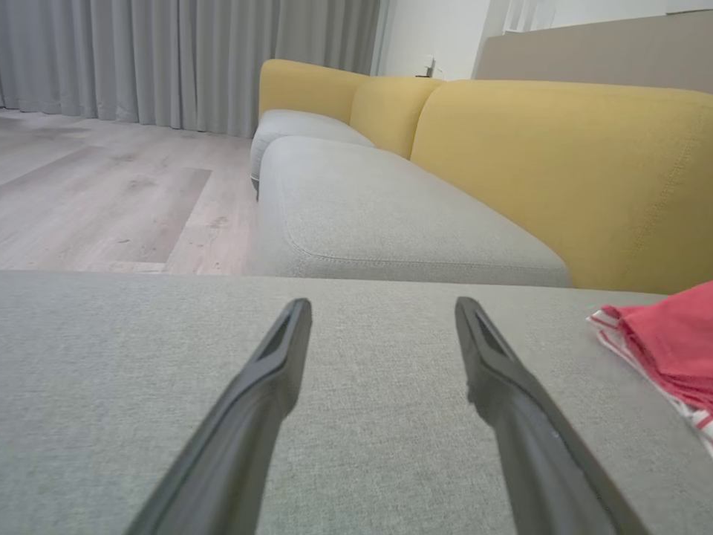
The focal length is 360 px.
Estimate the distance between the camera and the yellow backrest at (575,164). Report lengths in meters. Relative to the camera, the yellow backrest at (575,164) sits at a depth of 0.73 meters.
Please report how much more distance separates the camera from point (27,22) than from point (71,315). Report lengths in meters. Along the optical axis, point (27,22) is offset behind point (71,315) by 2.43 meters.
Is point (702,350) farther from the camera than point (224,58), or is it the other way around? Of point (702,350) and point (224,58), the more distant from the viewpoint is point (224,58).
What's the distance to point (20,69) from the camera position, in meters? The camera depth at point (20,69) is 2.80 meters.
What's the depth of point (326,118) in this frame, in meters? The depth of point (326,118) is 2.32 meters.
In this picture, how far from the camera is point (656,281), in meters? The z-distance from the camera to point (656,281) is 0.62 meters.
